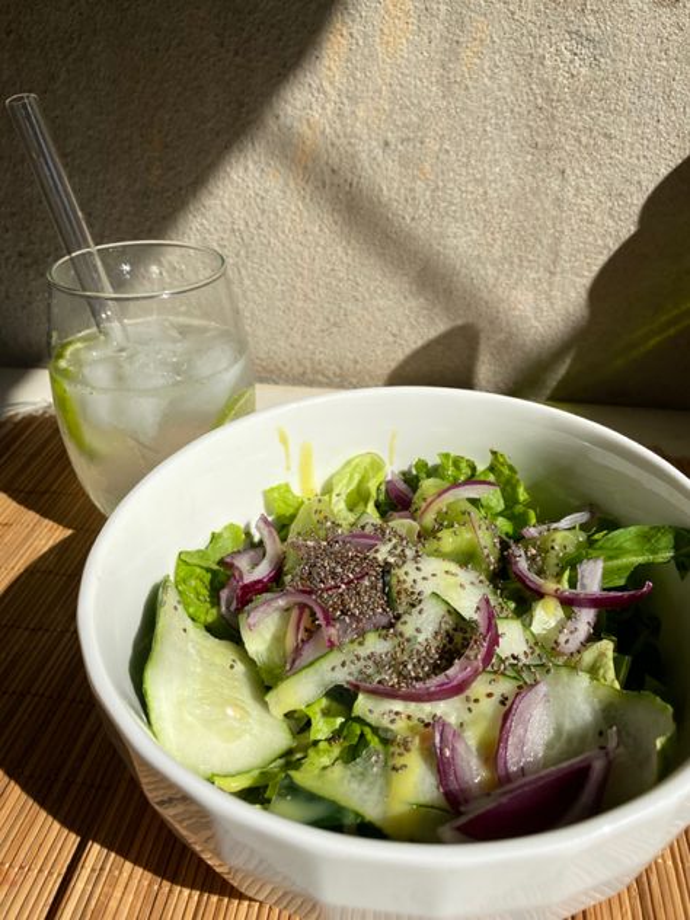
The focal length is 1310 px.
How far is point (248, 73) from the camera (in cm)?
60.6
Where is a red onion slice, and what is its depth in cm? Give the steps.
Position in the image: (537, 799)
Endpoints: (443, 839), (609, 769)
Apparent size = sqrt((609 - 443)**2 + (839 - 769)**2) = 180 px
Actual size ~ 5.0 cm
Depth = focal length * actual size / apparent size = 1310 * 5.0 / 180 = 36.4 cm
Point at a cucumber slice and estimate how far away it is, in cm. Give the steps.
Position in the image: (363, 655)
Endpoints: (268, 706), (453, 609)
Apparent size = sqrt((453 - 268)**2 + (706 - 609)**2) = 209 px
Actual size ~ 6.5 cm
Depth = focal length * actual size / apparent size = 1310 * 6.5 / 209 = 40.7 cm
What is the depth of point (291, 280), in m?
0.675
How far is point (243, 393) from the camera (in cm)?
53.9
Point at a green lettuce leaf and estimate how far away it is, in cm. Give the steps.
Position in the image: (205, 574)
Endpoints: (189, 616), (227, 524)
Apparent size = sqrt((227 - 189)**2 + (616 - 524)**2) = 100 px
Actual size ~ 3.4 cm
Depth = focal length * actual size / apparent size = 1310 * 3.4 / 100 = 44.5 cm
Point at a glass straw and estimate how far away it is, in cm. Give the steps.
Position in the image: (64, 210)
Endpoints: (21, 93), (120, 344)
Apparent size = sqrt((120 - 21)**2 + (344 - 93)**2) = 270 px
Actual size ~ 10.6 cm
Depth = focal length * actual size / apparent size = 1310 * 10.6 / 270 = 51.4 cm
